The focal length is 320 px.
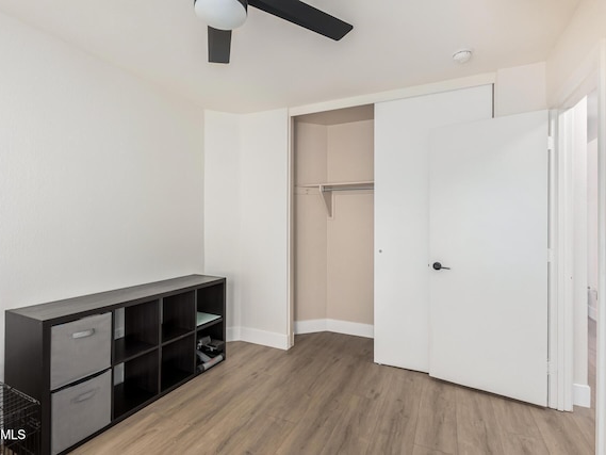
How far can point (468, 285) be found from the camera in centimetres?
246

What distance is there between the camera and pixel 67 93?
2048mm

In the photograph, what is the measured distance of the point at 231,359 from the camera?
2947 millimetres

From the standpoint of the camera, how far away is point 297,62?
2.33 metres

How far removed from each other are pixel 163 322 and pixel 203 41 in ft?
7.11

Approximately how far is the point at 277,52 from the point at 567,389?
296 centimetres

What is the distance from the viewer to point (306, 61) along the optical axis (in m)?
2.32

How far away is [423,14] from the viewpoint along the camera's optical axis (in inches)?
71.1

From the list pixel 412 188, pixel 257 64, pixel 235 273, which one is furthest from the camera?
pixel 235 273

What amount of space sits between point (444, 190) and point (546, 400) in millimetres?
1579

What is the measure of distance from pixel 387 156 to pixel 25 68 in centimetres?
259

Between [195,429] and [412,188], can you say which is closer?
[195,429]

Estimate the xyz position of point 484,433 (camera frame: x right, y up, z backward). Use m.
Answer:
(1.08, -1.23, -1.97)

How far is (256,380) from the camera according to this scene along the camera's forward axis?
101 inches

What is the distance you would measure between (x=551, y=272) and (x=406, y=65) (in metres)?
1.75

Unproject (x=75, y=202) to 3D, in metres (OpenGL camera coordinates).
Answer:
(-1.52, 0.16, -2.09)

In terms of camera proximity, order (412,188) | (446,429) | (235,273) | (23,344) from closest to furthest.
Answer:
1. (23,344)
2. (446,429)
3. (412,188)
4. (235,273)

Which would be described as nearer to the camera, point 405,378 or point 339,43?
point 339,43

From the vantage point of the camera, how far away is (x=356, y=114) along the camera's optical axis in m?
3.40

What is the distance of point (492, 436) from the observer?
1.94 m

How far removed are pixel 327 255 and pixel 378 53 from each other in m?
2.24

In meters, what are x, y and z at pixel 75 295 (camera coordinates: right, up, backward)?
(-1.51, -0.45, -2.08)

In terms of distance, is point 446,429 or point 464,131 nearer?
point 446,429
